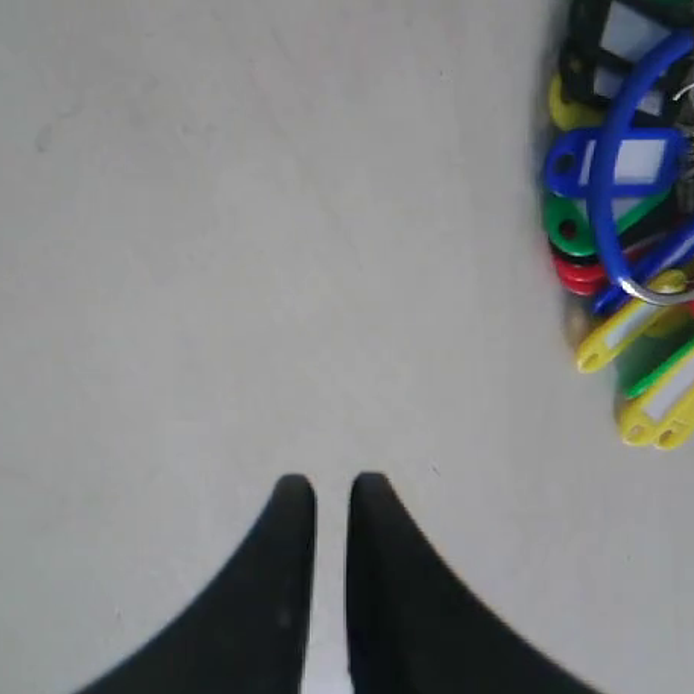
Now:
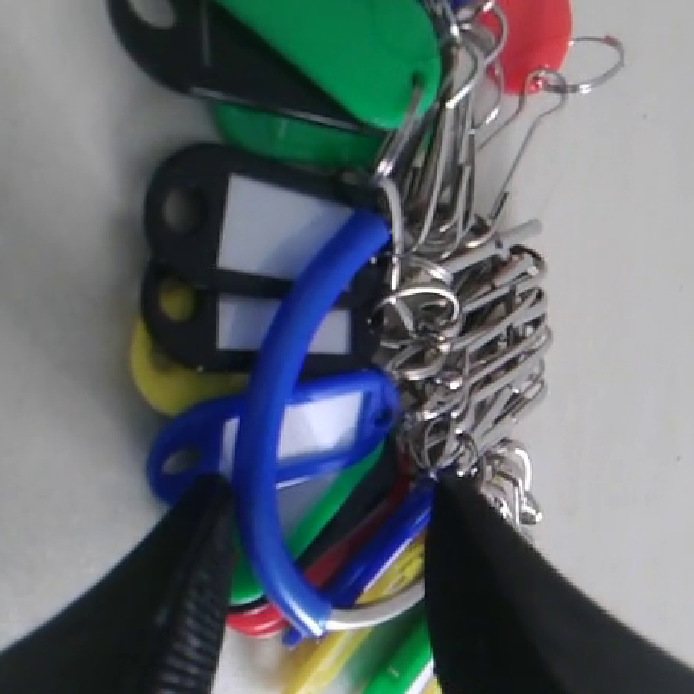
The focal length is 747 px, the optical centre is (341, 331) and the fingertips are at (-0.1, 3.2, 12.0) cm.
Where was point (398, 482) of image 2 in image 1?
[676, 217]
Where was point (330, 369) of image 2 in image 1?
[650, 123]
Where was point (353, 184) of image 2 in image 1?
[675, 16]
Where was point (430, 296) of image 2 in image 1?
out of view
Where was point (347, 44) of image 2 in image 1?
out of view
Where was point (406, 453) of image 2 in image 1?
[684, 200]
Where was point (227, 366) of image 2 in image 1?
[595, 106]
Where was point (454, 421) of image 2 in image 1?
out of view
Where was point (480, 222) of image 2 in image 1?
out of view
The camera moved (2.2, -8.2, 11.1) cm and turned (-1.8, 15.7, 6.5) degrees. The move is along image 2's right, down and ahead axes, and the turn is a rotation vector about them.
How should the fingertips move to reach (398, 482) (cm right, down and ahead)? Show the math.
In image 1: (676, 217)
Lens distortion: small
With the camera's turn undone = (676, 217) rotated by (1.8, -15.7, -6.5) degrees = (439, 179)
Shift in y = 179 − 482 = -303 px
Pixels from centre = 179 − 331 = -152 px
Depth = (focal length × move down − pixels from centre × move ahead) / shift = (747 × (-8.2) − (-152) × 11.1) / (-303) = (-6125.4 − (-1687.2)) / (-303) = -4438.2 / (-303) = 14.6 cm
Right of the camera = (x − centre x) × depth / focal length = (398 − 341) × 14.6 / 747 = 1.1 cm
Down from the camera = (y − centre y) × depth / focal length = (482 − 331) × 14.6 / 747 = 3.0 cm
From the fingertips = (right, down, depth) − fingertips = (1.1, 3.0, 14.6) − (-0.1, 3.2, 12.0) = (1.2, -0.2, 2.6) cm
Between the fingers? no
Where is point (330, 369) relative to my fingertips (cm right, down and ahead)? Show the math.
In image 1: (650, 123)
Lens distortion: small
With the camera's turn undone = (650, 123) rotated by (1.8, -15.7, -6.5) degrees = (407, 91)
Shift in y = 91 − 369 = -278 px
Pixels from centre = 91 − 331 = -240 px
Depth = (focal length × move down − pixels from centre × move ahead) / shift = (747 × (-8.2) − (-240) × 11.1) / (-278) = (-6125.4 − (-2664)) / (-278) = -3461.4 / (-278) = 12.5 cm
Right of the camera = (x − centre x) × depth / focal length = (330 − 341) × 12.5 / 747 = -0.2 cm
Down from the camera = (y − centre y) × depth / focal length = (369 − 331) × 12.5 / 747 = 0.6 cm
From the fingertips = (right, down, depth) − fingertips = (-0.2, 0.6, 12.5) − (-0.1, 3.2, 12.0) = (-0.1, -2.6, 0.5) cm
Between the fingers? no
